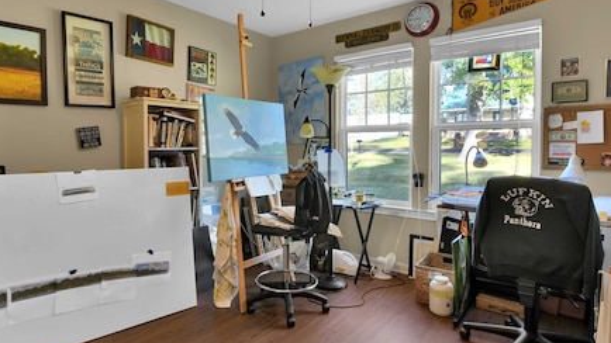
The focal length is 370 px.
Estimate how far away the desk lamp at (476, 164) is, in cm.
308.8
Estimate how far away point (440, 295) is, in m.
2.54
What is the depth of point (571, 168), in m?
2.38
